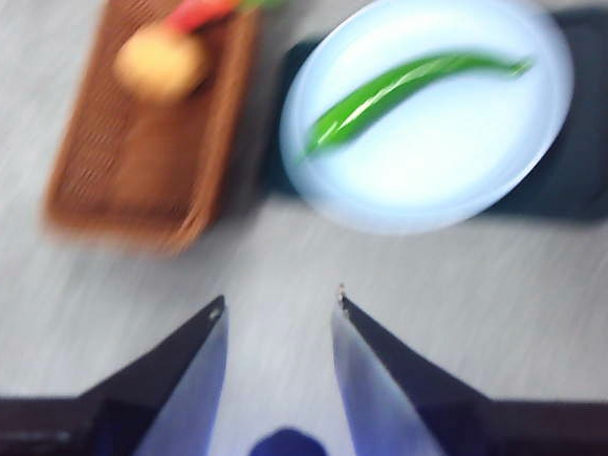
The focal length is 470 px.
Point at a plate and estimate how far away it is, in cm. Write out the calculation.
Position in the image: (430, 176)
Edges: (320, 212), (529, 2)
Apparent span = √((529 − 320)² + (212 − 2)²) = 296 px
Actual span ≈ 22.2 cm
Depth = focal length × actual span / apparent span = 470 × 22.2 / 296 = 35.2 cm
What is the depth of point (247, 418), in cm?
36.0
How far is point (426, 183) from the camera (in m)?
0.343
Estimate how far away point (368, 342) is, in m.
0.101
